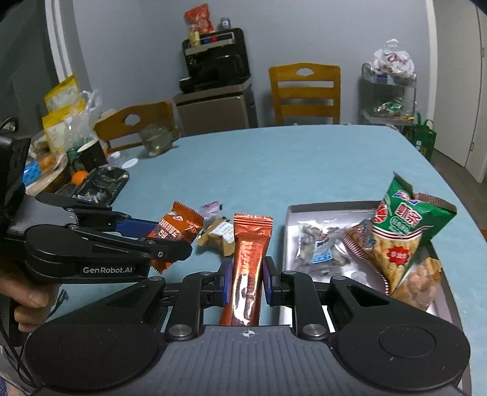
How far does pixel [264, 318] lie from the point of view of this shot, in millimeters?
approximately 240 mm

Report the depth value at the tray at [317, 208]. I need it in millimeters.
approximately 335 mm

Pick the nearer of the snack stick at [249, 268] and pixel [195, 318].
pixel [195, 318]

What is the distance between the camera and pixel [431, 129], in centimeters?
approximately 119.4 cm

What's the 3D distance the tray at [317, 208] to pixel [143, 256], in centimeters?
approximately 26.3 cm

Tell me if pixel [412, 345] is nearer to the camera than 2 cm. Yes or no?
no

